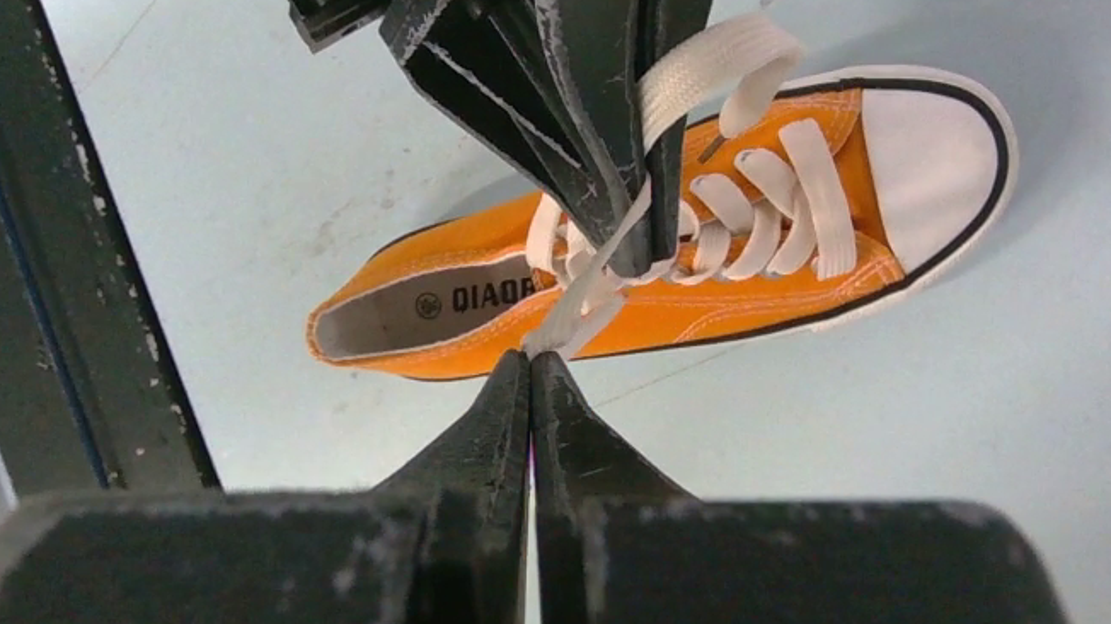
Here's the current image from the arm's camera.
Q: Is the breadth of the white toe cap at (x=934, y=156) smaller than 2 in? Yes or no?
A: Yes
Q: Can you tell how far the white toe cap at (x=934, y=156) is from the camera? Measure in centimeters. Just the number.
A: 23.3
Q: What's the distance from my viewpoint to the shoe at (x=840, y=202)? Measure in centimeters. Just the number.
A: 22.8
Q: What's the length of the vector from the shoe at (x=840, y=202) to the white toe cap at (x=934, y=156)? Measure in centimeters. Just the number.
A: 3.6
